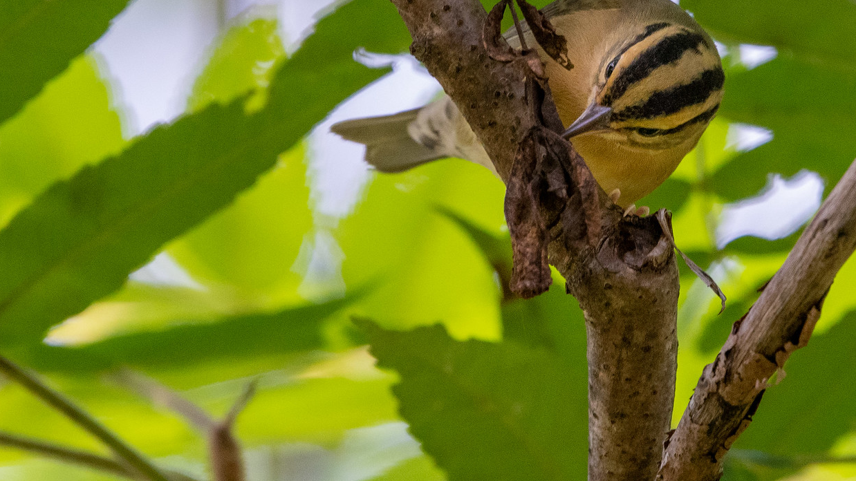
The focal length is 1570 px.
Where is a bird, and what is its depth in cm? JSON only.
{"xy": [594, 98], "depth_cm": 39.1}
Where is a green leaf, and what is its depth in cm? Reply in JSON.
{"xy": [166, 182], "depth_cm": 38.1}
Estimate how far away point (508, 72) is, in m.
0.274
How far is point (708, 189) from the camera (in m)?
0.430
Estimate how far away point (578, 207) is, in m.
0.269
